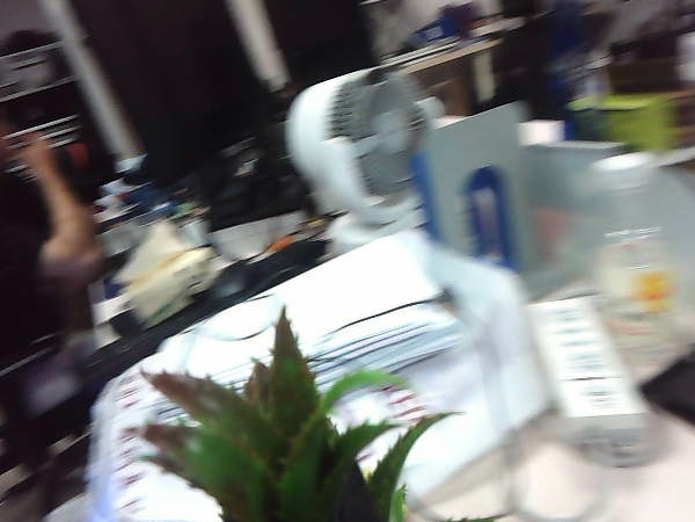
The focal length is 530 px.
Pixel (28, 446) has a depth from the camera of 126 centimeters.
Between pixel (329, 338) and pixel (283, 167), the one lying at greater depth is pixel (283, 167).
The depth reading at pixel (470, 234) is 68 centimeters.
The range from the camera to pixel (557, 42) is 73 centimeters.
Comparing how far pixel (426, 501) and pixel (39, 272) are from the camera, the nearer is pixel (426, 501).
